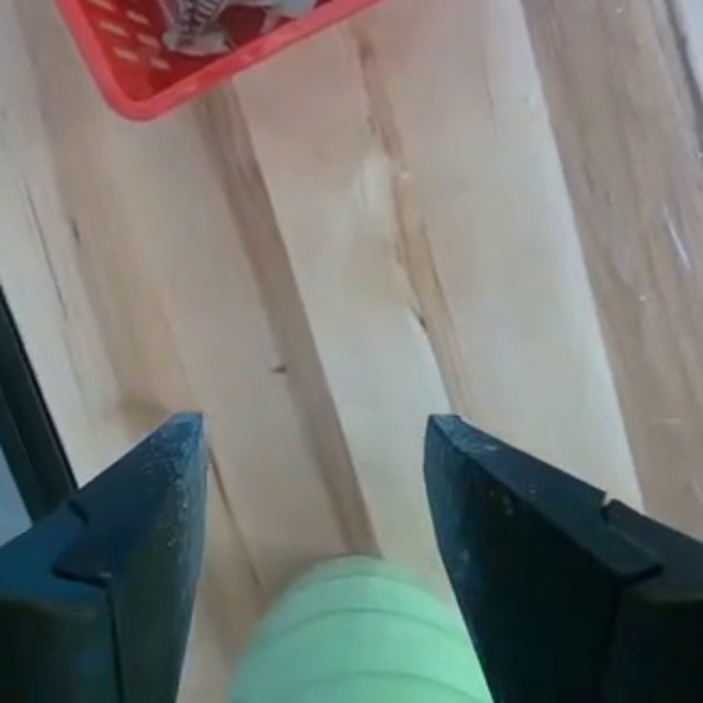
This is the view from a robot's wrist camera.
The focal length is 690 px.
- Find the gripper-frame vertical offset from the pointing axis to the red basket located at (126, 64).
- up: 5.5 cm
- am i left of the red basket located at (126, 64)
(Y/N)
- N
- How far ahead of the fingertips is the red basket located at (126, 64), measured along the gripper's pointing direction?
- 8.5 cm
